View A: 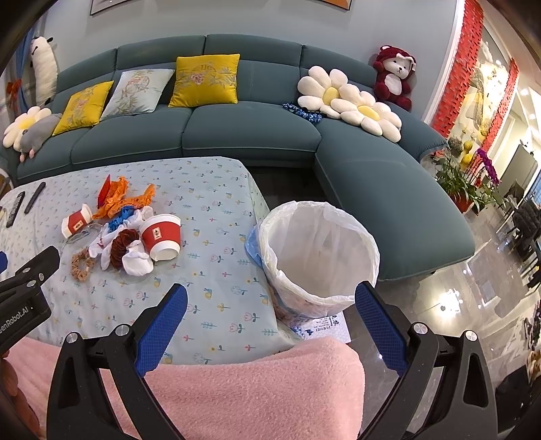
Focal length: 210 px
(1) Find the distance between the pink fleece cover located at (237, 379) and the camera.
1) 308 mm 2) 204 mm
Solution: 2) 204 mm
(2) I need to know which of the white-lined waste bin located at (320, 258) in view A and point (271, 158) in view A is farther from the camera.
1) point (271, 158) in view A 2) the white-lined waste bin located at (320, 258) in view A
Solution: 1) point (271, 158) in view A
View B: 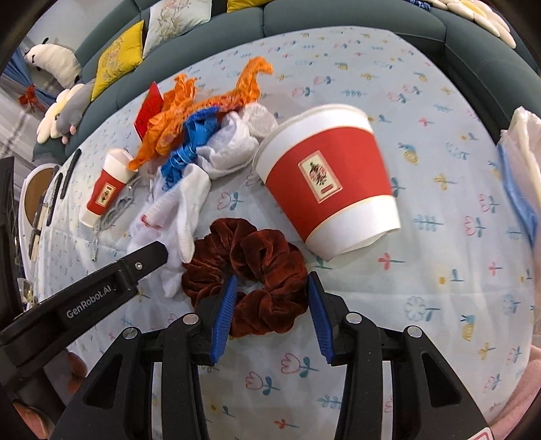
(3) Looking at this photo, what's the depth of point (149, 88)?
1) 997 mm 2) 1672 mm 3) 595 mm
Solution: 3) 595 mm
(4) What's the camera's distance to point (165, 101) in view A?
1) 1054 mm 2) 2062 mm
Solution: 1) 1054 mm
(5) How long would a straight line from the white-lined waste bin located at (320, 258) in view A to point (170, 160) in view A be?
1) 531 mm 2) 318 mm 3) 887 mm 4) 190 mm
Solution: 1) 531 mm
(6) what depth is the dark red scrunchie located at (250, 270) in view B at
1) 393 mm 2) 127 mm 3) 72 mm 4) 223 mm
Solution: 2) 127 mm
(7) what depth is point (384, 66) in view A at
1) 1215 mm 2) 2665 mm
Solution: 1) 1215 mm
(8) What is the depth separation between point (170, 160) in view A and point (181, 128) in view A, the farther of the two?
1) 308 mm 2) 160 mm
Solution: 1) 308 mm
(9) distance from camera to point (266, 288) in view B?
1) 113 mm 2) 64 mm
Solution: 1) 113 mm
